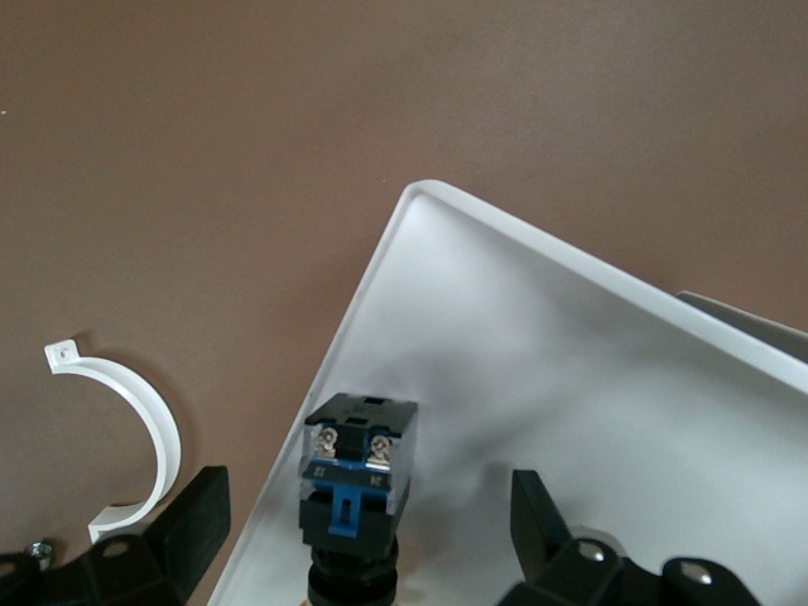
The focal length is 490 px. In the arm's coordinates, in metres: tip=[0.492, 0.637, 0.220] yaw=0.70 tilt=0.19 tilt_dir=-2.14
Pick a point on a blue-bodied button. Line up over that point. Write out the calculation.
Blue-bodied button: pixel (354, 475)
Spot straight below the gripper: (375, 482)
Gap right in the picture ≈ -0.001 m
Gap up in the picture ≈ 0.015 m
Picture right, in the arm's axes = (cos(yaw), sin(yaw)) = (cos(0.70), sin(0.70)) = (0.765, 0.644)
Picture up, in the arm's axes = (-sin(yaw), cos(yaw)) = (-0.644, 0.765)
Move = gap right × picture right + gap up × picture up = -0.001 × (0.765, 0.644) + 0.015 × (-0.644, 0.765) = (-0.010, 0.011) m
New position = tip + move = (0.492, 0.637) + (-0.010, 0.011) = (0.482, 0.648) m
Length of the move = √((-0.010)² + 0.011²) = 0.015 m
Lined up to begin with (within 0.02 m)? 0.015 < 0.02, so yes
